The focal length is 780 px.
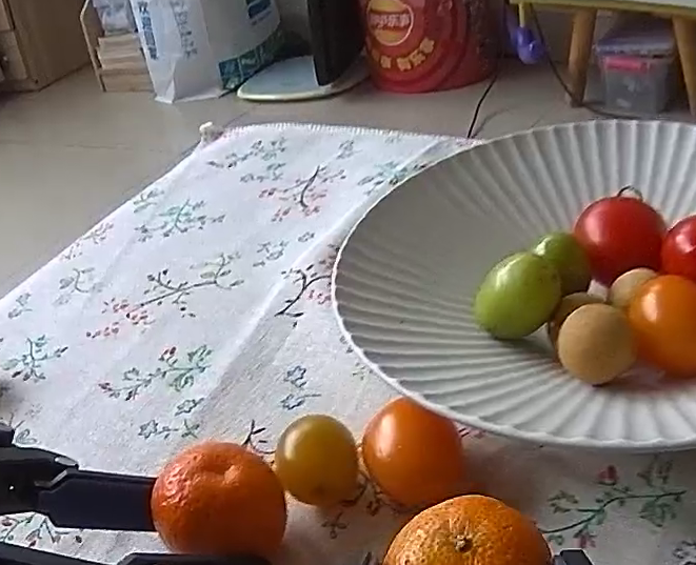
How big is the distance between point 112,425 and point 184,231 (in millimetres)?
155

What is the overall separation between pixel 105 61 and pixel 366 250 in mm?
1747

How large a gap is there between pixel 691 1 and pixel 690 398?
0.997m

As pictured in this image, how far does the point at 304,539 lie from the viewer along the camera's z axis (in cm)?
24.4

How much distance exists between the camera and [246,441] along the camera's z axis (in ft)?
0.947

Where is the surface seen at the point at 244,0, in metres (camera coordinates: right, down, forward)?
(-0.230, -0.599, 1.584)

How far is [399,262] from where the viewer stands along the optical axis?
1.017ft

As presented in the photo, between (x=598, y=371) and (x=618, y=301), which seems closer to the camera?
(x=598, y=371)

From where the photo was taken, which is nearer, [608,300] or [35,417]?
[608,300]

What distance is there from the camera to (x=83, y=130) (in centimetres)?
170.1

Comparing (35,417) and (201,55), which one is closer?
(35,417)

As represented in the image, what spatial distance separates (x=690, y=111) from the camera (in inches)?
46.06

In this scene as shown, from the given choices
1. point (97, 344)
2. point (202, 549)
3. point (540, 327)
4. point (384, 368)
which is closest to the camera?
point (202, 549)

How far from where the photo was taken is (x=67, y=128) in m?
1.752

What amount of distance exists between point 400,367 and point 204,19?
145.4 centimetres

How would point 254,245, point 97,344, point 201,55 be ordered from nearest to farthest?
1. point 97,344
2. point 254,245
3. point 201,55

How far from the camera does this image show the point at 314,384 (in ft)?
1.011

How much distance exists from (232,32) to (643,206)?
145.2 cm

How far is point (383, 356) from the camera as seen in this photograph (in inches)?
9.82

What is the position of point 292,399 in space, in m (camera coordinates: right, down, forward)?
(-0.022, 0.045, 0.303)

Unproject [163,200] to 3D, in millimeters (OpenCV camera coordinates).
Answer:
(-116, -53, 483)

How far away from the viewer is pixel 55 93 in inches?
79.94

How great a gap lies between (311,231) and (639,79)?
96.8 cm
